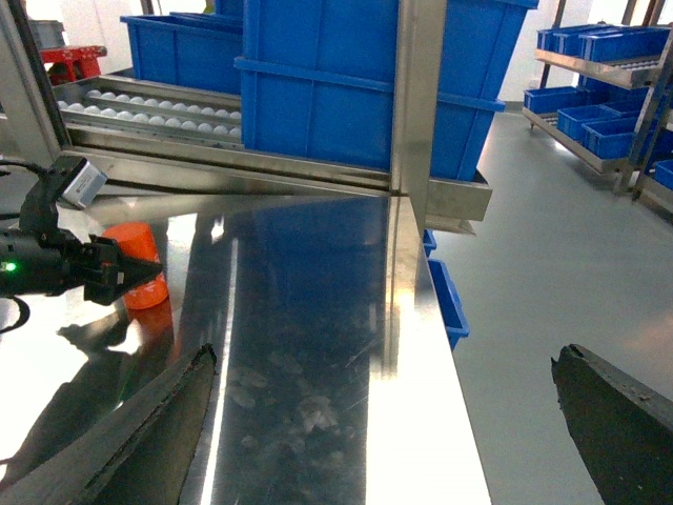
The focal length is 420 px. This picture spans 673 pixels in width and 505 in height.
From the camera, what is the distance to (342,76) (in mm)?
724

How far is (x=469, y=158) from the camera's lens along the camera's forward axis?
0.790 meters

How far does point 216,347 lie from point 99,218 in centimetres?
39.4

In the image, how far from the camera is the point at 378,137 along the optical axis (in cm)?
78.5

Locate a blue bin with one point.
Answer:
(446, 300)

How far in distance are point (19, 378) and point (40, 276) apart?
9.6 centimetres

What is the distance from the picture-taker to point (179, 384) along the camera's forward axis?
8.5 centimetres

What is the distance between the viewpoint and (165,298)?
46.7cm

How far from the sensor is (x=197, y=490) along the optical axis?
0.284m

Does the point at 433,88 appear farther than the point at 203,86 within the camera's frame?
No

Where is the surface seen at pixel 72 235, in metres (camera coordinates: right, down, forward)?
(-0.246, -0.024, 0.380)

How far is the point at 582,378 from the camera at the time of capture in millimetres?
87

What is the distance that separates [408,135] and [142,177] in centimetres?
47.3

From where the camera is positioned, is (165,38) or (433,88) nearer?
(433,88)

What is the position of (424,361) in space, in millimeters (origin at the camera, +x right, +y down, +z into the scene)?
(75, 93, 392)

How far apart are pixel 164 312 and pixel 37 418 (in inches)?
5.77

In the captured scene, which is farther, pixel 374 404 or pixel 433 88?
pixel 433 88

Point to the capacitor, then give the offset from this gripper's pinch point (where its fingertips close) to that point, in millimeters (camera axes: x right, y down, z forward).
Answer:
[135,247], offset (-212, -37, 309)

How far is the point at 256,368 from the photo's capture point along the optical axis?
15.08 inches
